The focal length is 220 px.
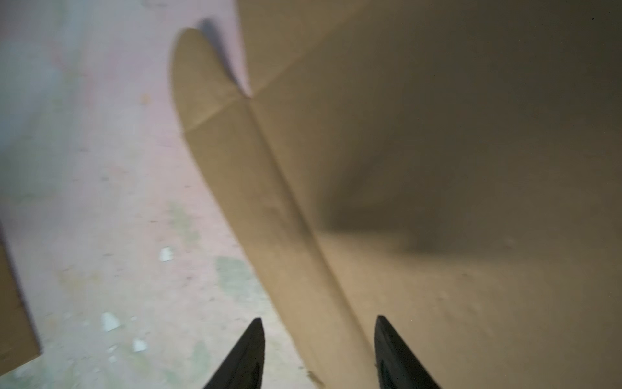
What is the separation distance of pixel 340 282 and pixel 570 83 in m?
0.145

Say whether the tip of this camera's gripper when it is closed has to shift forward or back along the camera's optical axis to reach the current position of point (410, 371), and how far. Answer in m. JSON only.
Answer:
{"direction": "back", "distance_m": 0.029}

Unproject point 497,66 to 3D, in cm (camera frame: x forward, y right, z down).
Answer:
(10.4, 8.5, -6.1)

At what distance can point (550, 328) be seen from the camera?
0.383 ft

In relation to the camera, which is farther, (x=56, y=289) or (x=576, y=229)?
(x=56, y=289)

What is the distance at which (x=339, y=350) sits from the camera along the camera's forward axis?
0.486 feet

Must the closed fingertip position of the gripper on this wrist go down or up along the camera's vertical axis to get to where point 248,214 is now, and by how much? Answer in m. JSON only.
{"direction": "up", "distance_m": 0.044}

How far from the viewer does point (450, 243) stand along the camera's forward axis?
0.398 feet

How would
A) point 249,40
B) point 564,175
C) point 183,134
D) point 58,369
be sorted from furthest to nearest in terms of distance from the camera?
1. point 58,369
2. point 183,134
3. point 249,40
4. point 564,175

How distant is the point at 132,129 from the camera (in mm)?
158

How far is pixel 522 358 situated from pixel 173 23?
278 millimetres

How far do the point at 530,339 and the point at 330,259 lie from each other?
0.116 meters

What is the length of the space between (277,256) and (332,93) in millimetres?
100

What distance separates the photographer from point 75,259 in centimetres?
19.5

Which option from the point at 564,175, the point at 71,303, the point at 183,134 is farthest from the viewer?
the point at 71,303

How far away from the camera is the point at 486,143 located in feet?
0.360

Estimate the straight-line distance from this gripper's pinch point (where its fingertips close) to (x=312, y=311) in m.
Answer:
0.056

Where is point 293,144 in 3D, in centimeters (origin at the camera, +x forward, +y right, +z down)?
(13.2, -1.3, -3.3)

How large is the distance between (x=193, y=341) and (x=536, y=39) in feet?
0.910

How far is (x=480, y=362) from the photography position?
0.421 feet

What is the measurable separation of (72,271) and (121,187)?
10.4 centimetres

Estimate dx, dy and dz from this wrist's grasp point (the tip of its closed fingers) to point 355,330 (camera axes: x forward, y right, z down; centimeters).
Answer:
(4.8, 2.6, 2.6)

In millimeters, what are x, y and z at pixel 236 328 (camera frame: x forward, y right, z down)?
(166, -61, 89)

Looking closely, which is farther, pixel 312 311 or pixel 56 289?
pixel 56 289

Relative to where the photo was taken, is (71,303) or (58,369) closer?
(71,303)

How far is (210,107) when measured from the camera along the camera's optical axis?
141 millimetres

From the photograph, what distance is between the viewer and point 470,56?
0.346 ft
